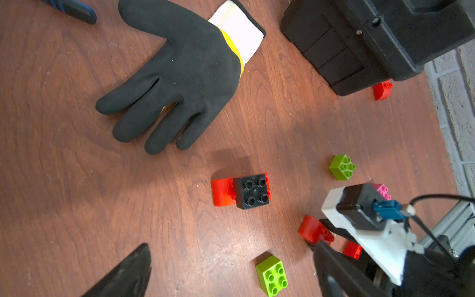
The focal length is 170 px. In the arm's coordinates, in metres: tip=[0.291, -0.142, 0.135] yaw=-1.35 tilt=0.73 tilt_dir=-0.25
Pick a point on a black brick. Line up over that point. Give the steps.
Black brick: at (252, 191)
Spot straight below the gripper: (197, 212)
Offset right in the image ~ 0.049 m
Offset up in the image ~ 0.026 m
Image right, in the arm's axes = (cos(yaw), sin(yaw)) = (cos(-1.35), sin(-1.35)) = (0.219, -0.976)
Image up, in the arm's axes = (-sin(yaw), cos(yaw)) = (0.976, 0.219)
Move = offset right * image right + offset up * image up = 0.049 * (0.219, -0.976) + 0.026 * (0.976, 0.219) = (0.036, -0.042) m
New position = tip + move = (0.291, -0.142) + (0.036, -0.042) = (0.327, -0.184) m
Length of the move = sqrt(0.036**2 + (-0.042)**2) = 0.055 m
Already lined up (within 0.02 m)? 0.055 >= 0.02, so no
